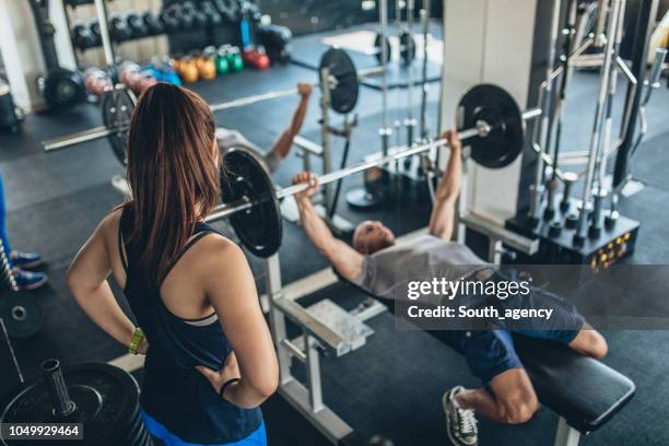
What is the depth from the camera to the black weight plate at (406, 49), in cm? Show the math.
Edges: (406, 31), (407, 66)
True size across the view ≈ 26.5 cm
Apparent size = √((407 - 406)² + (66 - 31)²) = 35 px
Focal length ≈ 660 px
Depth = focal length × true size / apparent size = 660 × 26.5 / 35 = 499.7 cm
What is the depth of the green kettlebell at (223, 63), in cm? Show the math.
Edges: (220, 54), (223, 74)
True size across the view ≈ 23.0 cm
Apparent size = √((223 - 220)² + (74 - 54)²) = 20 px
Depth = focal length × true size / apparent size = 660 × 23.0 / 20 = 759.0 cm
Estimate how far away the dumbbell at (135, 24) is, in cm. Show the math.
Edges: (132, 13), (141, 38)
True size across the view ≈ 27.4 cm
Apparent size = √((141 - 132)² + (38 - 13)²) = 27 px
Depth = focal length × true size / apparent size = 660 × 27.4 / 27 = 669.8 cm
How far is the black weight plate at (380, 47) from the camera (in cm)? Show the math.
Edges: (380, 32), (382, 64)
True size across the view ≈ 31.7 cm
Apparent size = √((382 - 380)² + (64 - 32)²) = 32 px
Depth = focal length × true size / apparent size = 660 × 31.7 / 32 = 653.8 cm
